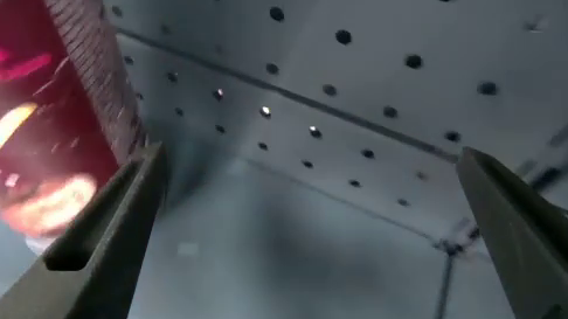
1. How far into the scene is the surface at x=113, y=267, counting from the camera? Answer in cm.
8.2 cm
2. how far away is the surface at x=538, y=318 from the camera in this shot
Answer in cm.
7.9 cm
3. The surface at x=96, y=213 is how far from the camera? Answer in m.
0.089 m
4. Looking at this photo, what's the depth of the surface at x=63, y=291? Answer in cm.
6.9 cm
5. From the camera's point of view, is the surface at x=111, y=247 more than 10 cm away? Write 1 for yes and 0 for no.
0
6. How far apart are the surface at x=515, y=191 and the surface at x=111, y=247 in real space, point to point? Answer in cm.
9.6 cm
